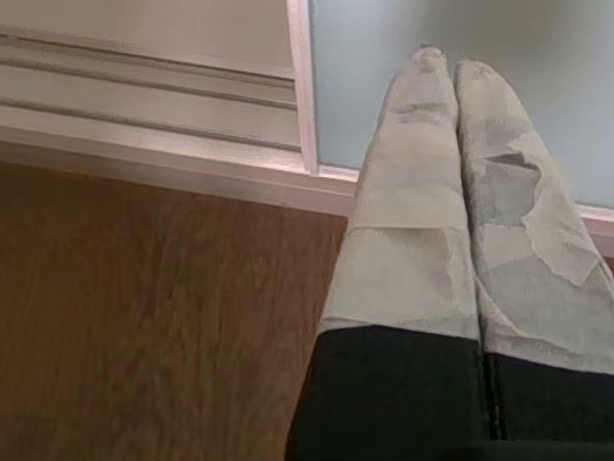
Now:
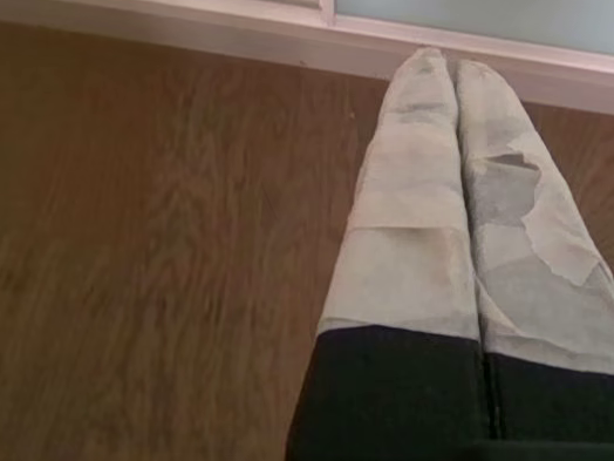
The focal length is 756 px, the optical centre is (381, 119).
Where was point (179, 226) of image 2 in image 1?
[145, 402]
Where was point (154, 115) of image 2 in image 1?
[118, 267]
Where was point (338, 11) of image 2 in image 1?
[321, 157]
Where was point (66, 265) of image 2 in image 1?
[17, 450]
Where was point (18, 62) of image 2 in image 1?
out of view
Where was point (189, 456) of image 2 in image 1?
out of view
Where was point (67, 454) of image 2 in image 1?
out of view
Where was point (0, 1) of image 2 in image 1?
out of view
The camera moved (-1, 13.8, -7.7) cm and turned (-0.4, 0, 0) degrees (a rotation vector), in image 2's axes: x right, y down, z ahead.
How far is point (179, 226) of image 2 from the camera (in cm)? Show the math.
In image 1: (145, 402)
Lens distortion: small
Without the rotation = (145, 402) rotated by (0.4, 0, 0) degrees = (146, 396)
Parallax in y = 396 - 226 = 170 px
Pixels from centre = 396 - 119 = 277 px
Depth = (focal length · move down - pixels from centre · move ahead) / parallax = (756 · 13.8 - 277 · (-7.7)) / 170 = (10432.8 - (-2132.9)) / 170 = 12565.7 / 170 = 73.9 cm
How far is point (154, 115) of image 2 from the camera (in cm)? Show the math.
In image 1: (118, 267)
Lens distortion: small
Without the rotation = (118, 267) rotated by (0.4, 0, 0) degrees = (118, 262)
Parallax in y = 262 - 115 = 147 px
Pixels from centre = 262 - 119 = 143 px
Depth = (focal length · move down - pixels from centre · move ahead) / parallax = (756 · 13.8 - 143 · (-7.7)) / 147 = (10432.8 - (-1101.1)) / 147 = 11533.9 / 147 = 78.5 cm
